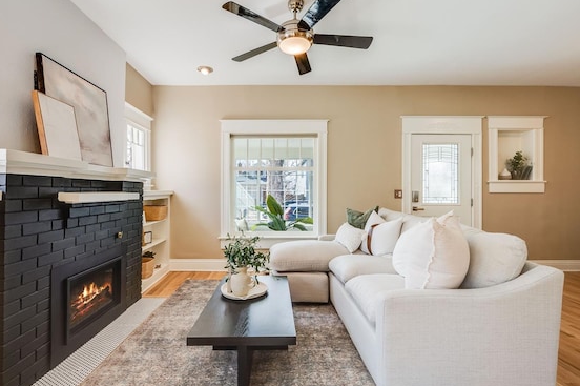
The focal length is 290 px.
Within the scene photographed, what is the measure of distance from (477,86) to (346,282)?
3574 millimetres

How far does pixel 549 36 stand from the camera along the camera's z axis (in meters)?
2.85

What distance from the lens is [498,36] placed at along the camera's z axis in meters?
2.82

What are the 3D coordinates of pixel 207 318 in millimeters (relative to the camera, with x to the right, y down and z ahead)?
(-497, 744, 1740)

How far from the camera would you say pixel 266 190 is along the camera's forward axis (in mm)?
4254

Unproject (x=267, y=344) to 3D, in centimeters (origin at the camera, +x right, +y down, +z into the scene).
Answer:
(-12, 77, 151)

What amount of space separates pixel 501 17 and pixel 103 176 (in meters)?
3.58

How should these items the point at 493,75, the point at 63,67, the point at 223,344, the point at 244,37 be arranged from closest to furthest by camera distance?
the point at 223,344 < the point at 63,67 < the point at 244,37 < the point at 493,75

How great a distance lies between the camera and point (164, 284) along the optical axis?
137 inches

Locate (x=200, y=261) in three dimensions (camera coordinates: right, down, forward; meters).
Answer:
(-1.28, 0.96, 4.09)

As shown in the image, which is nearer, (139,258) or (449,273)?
(449,273)

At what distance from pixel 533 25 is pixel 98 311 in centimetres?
446

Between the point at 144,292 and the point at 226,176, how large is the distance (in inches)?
69.5

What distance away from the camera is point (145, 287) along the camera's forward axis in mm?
3277

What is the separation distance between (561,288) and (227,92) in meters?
3.88

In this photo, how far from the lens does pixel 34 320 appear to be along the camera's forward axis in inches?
65.3

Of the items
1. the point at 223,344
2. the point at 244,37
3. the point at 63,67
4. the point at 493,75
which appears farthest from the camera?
the point at 493,75

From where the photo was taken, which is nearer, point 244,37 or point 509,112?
point 244,37

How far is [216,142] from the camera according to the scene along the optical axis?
4.07 metres

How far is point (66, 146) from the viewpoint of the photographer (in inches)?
80.1

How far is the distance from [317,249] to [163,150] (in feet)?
8.50

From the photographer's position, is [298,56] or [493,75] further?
[493,75]

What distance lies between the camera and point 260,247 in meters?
4.10
